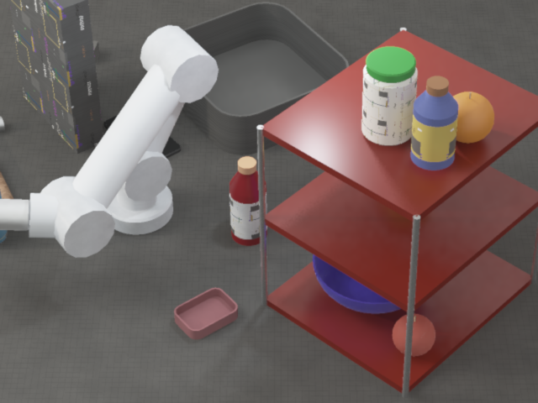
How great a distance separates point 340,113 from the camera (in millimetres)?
2245

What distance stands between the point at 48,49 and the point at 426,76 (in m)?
0.720

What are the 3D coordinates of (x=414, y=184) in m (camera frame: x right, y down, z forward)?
(0.200, -0.024, 2.125)

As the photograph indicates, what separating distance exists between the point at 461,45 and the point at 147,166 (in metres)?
0.779

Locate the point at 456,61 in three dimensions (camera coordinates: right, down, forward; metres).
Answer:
(0.284, -0.213, 2.335)

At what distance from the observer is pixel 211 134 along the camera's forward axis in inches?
108.91

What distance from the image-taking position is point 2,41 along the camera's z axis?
9.897 ft

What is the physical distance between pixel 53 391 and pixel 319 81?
0.873m

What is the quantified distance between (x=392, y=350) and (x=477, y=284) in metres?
0.204

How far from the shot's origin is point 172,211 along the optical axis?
2626mm

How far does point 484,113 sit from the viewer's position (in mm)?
2148

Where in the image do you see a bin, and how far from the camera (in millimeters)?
[257,71], 2924 millimeters

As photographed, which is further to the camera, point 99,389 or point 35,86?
point 35,86

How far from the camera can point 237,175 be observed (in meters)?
2.498

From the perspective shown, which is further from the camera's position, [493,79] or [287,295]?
[287,295]

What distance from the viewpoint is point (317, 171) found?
2.708 metres

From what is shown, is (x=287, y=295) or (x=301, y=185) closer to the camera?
(x=287, y=295)

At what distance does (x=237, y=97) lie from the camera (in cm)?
286.5
